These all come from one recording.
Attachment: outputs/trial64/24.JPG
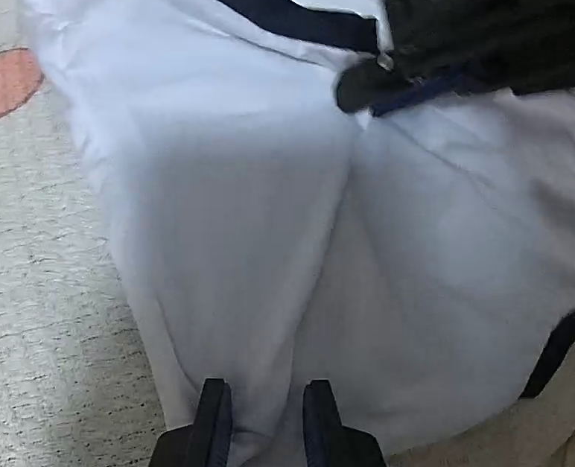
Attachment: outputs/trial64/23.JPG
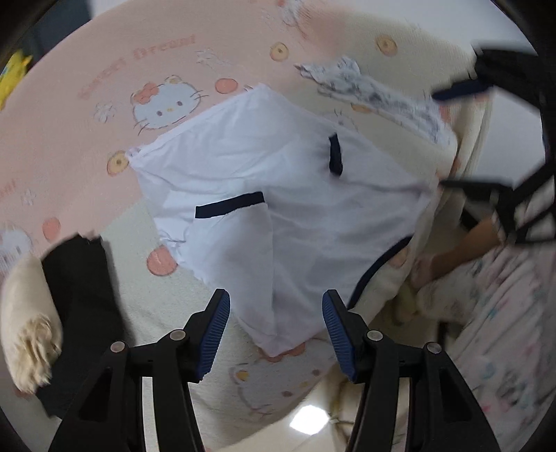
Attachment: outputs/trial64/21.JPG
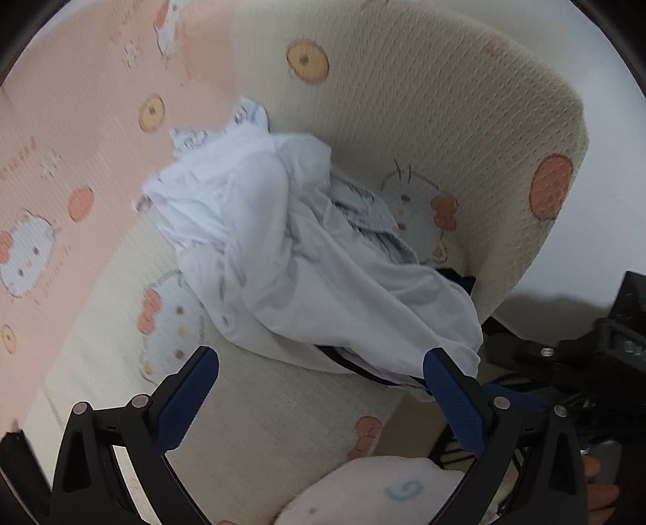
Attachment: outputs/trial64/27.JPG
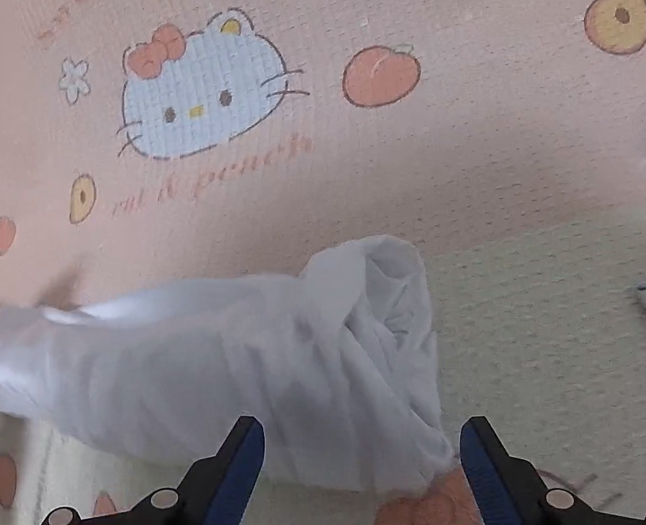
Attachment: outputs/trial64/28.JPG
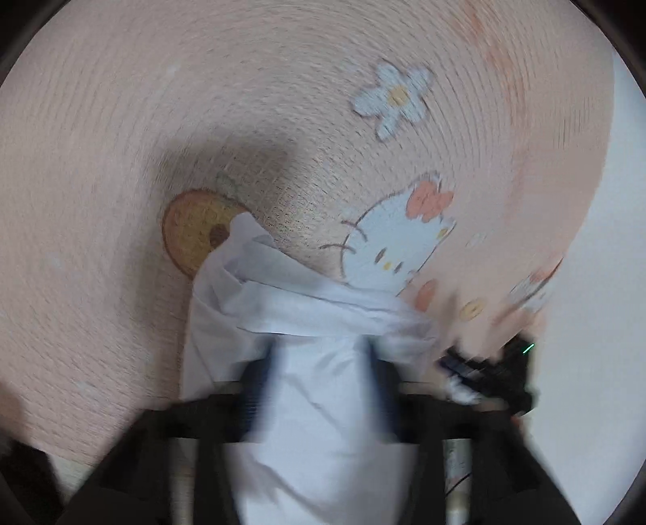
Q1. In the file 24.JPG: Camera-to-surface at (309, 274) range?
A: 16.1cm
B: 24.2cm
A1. A

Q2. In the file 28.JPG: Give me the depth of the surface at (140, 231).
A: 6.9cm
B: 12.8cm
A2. B

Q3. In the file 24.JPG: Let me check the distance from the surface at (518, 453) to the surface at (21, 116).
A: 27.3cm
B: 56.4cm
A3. A

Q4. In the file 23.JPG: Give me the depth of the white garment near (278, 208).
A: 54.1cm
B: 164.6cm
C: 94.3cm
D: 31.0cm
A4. D

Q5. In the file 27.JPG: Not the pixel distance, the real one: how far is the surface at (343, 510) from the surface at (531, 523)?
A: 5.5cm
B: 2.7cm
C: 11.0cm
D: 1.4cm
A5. C

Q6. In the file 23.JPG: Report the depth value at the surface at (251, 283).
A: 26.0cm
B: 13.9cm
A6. A

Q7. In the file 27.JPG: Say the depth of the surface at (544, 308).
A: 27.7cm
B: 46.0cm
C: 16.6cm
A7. C

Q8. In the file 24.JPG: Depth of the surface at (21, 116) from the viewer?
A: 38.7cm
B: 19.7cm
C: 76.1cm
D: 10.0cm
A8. B

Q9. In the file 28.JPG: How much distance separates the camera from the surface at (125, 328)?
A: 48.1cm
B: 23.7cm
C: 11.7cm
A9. C

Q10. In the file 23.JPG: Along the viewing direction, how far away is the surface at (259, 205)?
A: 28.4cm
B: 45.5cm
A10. A

